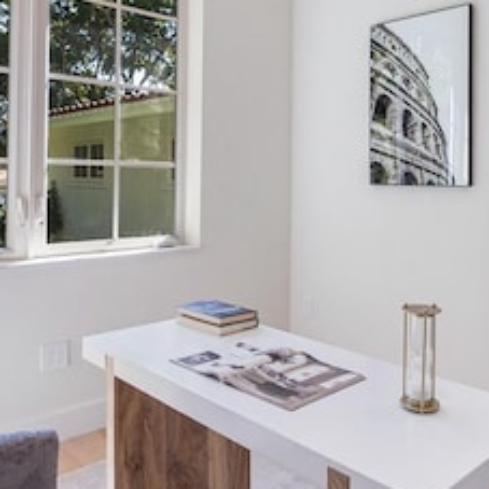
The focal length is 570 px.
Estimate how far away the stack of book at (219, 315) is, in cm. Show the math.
Edges: (179, 308), (258, 326)
Physical size ≈ 27.5 cm
Size in the image = √((258 − 179)² + (326 − 308)²) = 81 px
Depth = focal length × physical size ÷ size in the image = 570 × 27.5 ÷ 81 = 193.5 cm
